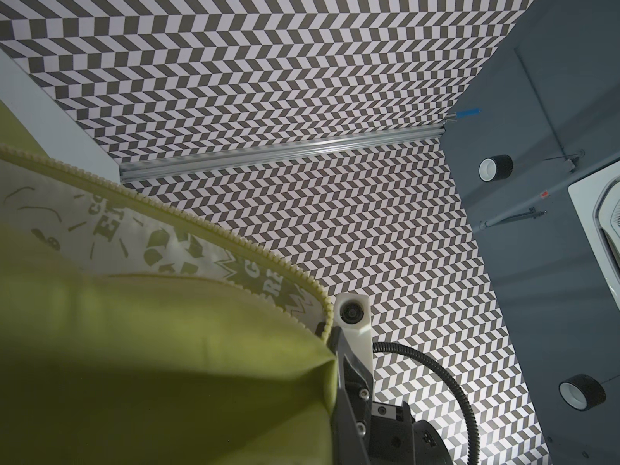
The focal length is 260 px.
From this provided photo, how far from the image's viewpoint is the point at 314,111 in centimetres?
69.4

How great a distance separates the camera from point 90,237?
0.439 feet

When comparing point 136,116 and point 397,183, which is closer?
point 136,116

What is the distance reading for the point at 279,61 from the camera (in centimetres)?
54.0

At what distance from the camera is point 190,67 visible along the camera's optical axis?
50.6cm

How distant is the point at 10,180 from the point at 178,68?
18.26 inches

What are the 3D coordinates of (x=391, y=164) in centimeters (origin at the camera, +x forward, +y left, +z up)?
(82.1, -25.7, 19.6)

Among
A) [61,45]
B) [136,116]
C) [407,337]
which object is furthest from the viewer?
[407,337]

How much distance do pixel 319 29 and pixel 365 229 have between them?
1.485 feet

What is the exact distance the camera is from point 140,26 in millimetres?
428

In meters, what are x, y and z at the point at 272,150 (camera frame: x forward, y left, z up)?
(0.769, 0.103, 0.219)

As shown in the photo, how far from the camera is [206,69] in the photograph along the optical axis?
0.518 metres

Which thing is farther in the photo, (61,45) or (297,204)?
(297,204)

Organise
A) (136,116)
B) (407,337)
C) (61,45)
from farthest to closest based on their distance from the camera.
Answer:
(407,337)
(136,116)
(61,45)

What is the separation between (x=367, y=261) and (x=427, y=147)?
41.9 centimetres

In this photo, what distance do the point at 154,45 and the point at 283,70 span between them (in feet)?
0.759

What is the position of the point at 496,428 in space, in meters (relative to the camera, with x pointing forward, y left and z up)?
(0.651, -0.493, -0.484)

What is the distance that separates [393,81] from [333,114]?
0.164 metres

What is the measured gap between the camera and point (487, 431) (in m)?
0.647

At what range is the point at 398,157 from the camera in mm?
830

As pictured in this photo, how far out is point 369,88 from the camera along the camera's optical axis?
66.6 centimetres

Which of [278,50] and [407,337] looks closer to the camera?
[278,50]

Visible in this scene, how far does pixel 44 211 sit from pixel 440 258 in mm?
819
